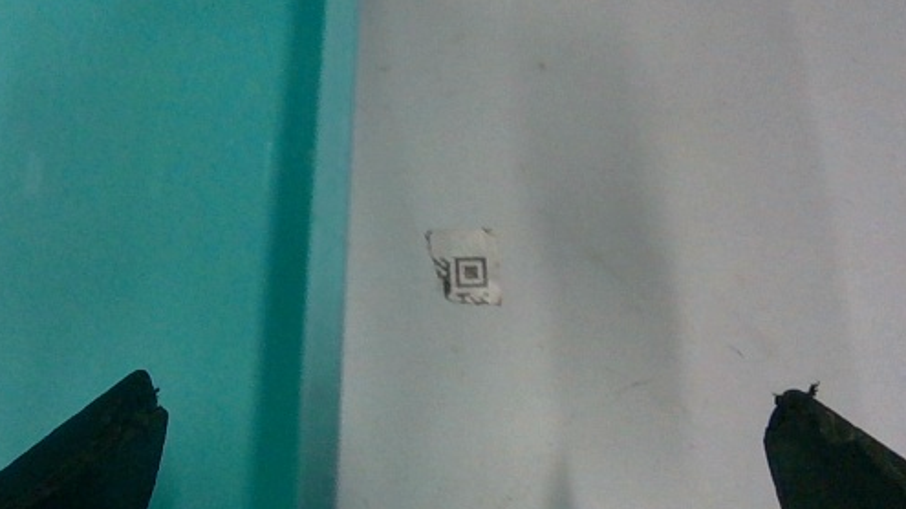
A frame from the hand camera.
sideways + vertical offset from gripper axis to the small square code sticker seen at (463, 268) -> 5 millimeters right, 27 millimeters down
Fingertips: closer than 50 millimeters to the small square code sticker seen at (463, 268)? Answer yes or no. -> no
